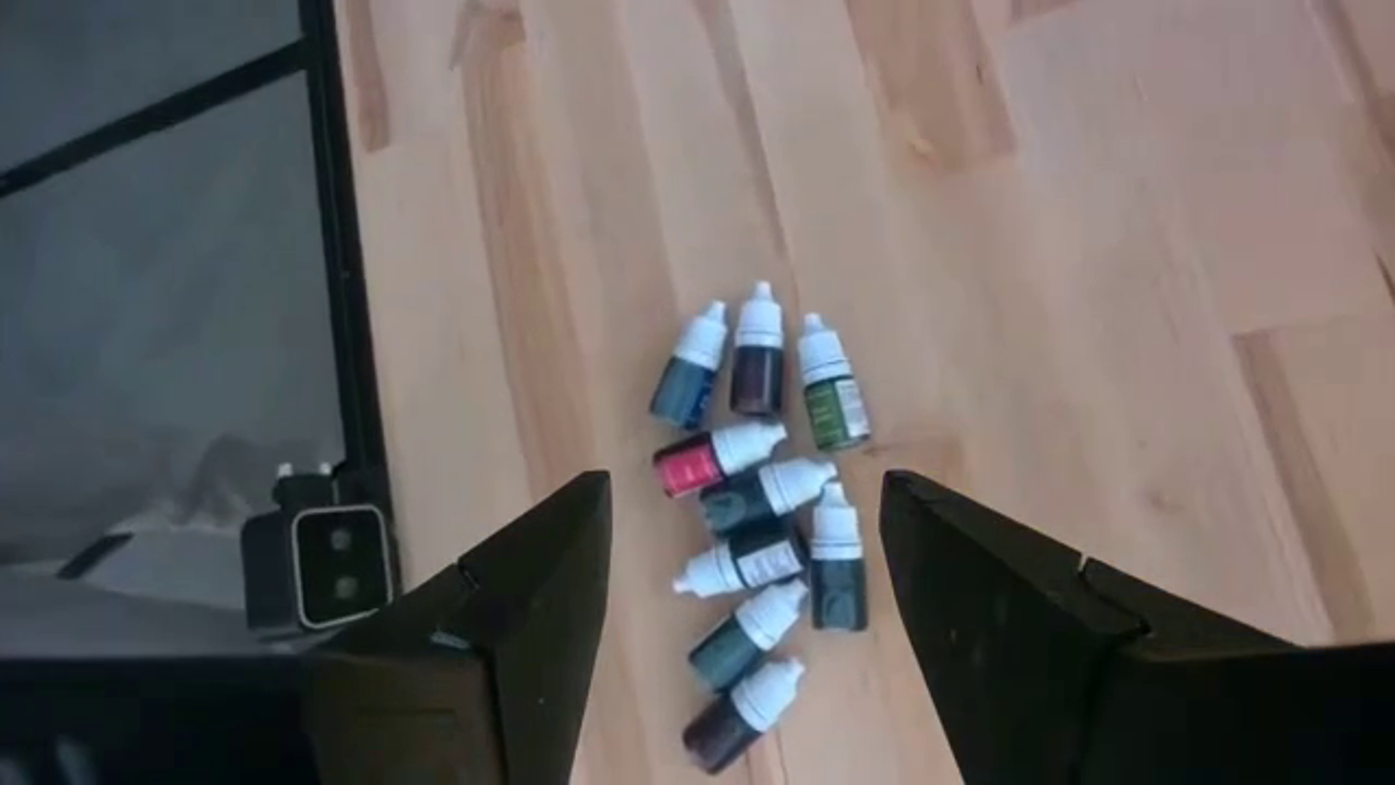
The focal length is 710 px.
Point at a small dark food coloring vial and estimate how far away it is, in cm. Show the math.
Position in the image: (681, 400)
Opposite edges: (672, 424), (720, 303)
Span in pixels = sqrt((720 - 672)^2 + (424 - 303)^2) = 130 px
Physical span: about 4.8 cm
Distance from the camera = focal length * physical span / span in pixels = 710 * 4.8 / 130 = 26.2 cm
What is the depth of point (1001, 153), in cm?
24.9
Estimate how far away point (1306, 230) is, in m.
0.221
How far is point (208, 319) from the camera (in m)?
1.439
